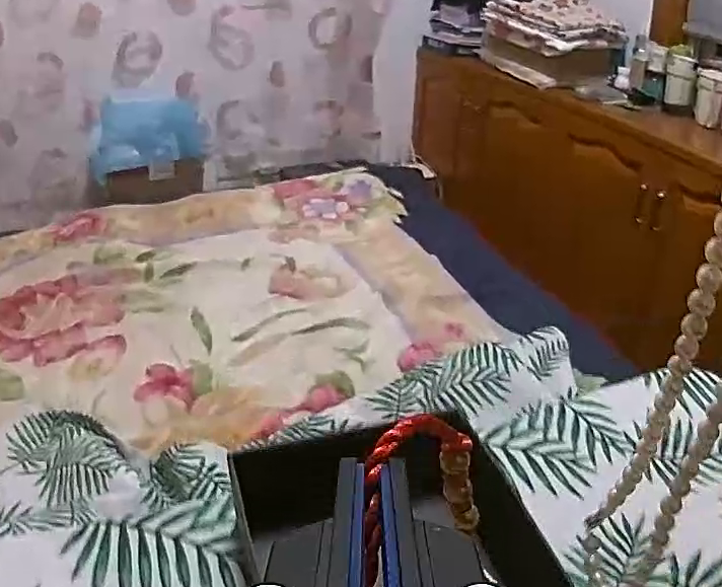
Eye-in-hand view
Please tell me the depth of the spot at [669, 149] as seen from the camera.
Approx. 130.2 cm
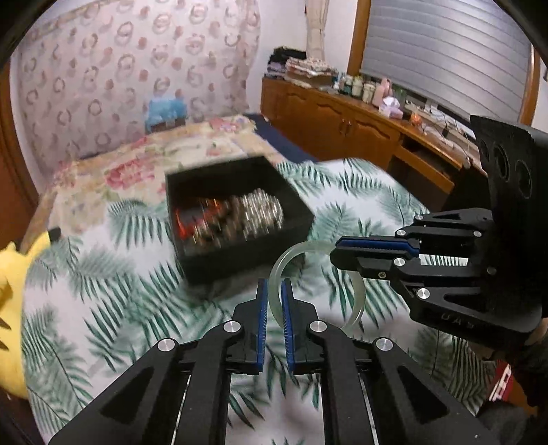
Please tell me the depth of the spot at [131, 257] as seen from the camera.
Approx. 20.3 cm
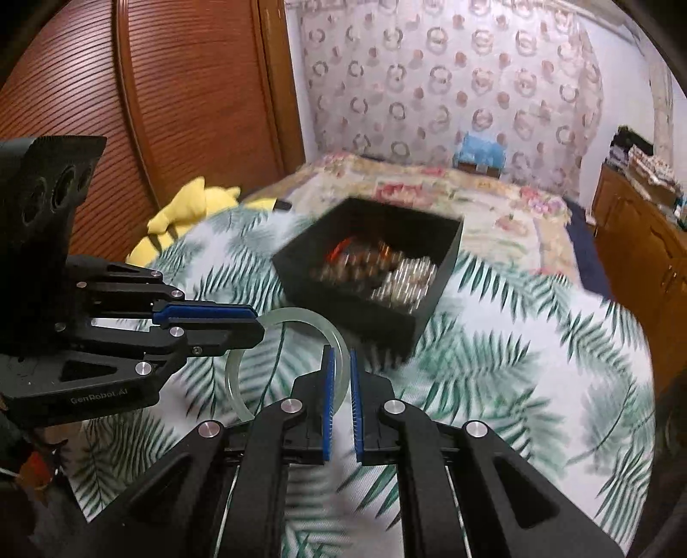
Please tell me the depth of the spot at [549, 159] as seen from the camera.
Approx. 125.1 cm
